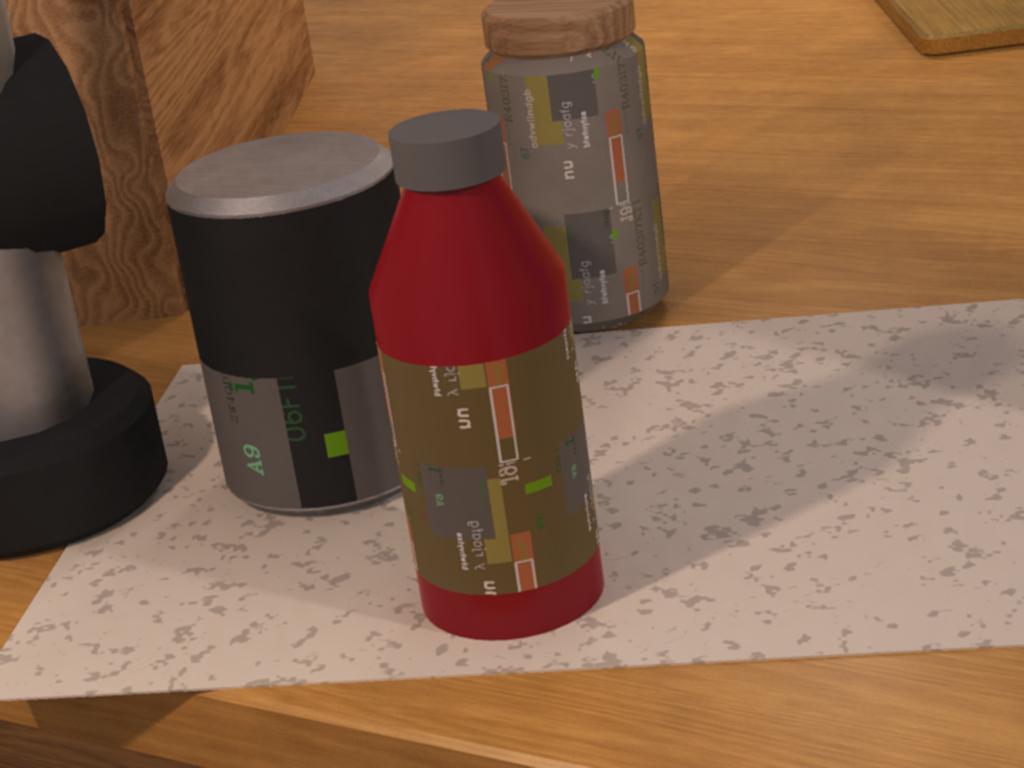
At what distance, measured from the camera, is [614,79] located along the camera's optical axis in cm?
69.7

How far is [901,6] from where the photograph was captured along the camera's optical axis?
42.81 inches

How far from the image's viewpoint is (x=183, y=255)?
603 mm

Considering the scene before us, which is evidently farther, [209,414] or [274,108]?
[274,108]

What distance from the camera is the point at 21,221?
59.9 centimetres

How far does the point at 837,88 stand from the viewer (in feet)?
3.271

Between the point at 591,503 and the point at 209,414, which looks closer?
the point at 591,503

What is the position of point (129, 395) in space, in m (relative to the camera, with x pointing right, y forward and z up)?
(-0.129, 0.647, -0.004)

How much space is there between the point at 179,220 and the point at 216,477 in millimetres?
106

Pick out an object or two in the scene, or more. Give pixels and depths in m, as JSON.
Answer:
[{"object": "can", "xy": [291, 315], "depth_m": 0.592}]

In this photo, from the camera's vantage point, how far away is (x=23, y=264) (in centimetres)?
61.1

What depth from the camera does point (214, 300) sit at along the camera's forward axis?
0.598m

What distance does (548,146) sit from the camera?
70.2cm

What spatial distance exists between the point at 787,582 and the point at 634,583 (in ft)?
0.146

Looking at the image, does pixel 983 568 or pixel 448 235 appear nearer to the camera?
pixel 448 235

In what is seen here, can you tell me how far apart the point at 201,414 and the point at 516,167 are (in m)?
0.149

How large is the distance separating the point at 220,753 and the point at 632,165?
282 millimetres

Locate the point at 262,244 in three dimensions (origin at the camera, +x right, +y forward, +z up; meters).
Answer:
(-0.076, 0.582, 0.042)
